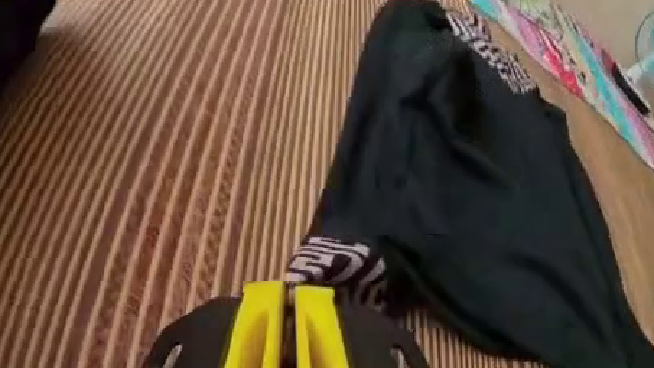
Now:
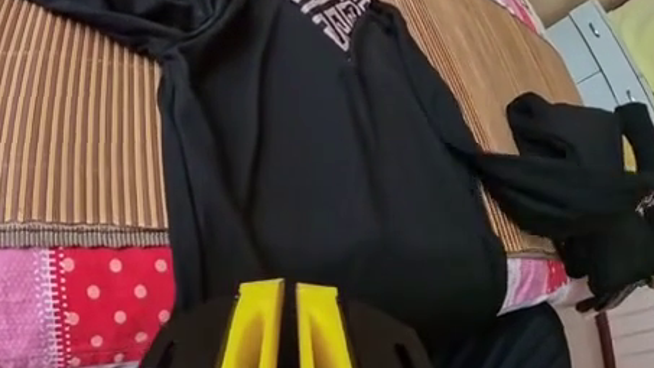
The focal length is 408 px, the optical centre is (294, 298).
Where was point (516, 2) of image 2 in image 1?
out of view
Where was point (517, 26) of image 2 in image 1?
out of view
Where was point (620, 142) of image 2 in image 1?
out of view
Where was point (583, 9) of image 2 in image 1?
out of view
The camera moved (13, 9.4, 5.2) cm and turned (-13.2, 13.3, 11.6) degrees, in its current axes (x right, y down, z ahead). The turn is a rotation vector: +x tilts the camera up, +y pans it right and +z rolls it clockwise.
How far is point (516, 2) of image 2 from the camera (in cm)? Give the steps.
Same point in image 1: out of view, so can't triangulate
Estimated depth ~ 115.8 cm
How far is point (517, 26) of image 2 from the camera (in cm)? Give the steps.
Same point in image 1: out of view, so can't triangulate
Estimated depth ~ 102.9 cm
